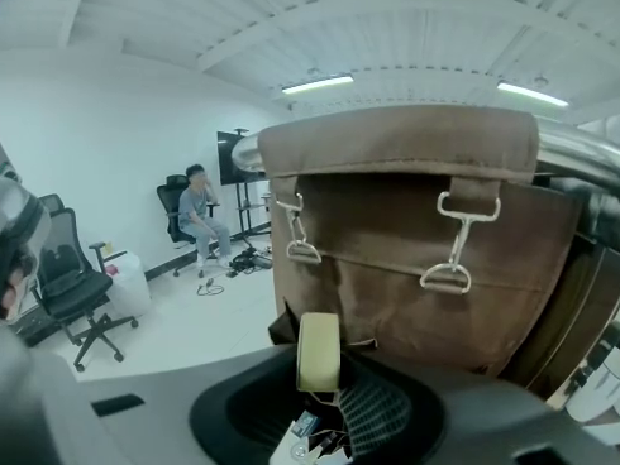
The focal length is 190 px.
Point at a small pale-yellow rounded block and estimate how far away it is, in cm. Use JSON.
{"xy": [320, 351], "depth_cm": 9.2}
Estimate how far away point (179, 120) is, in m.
2.029
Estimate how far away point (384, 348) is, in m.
0.168
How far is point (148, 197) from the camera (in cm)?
193.6
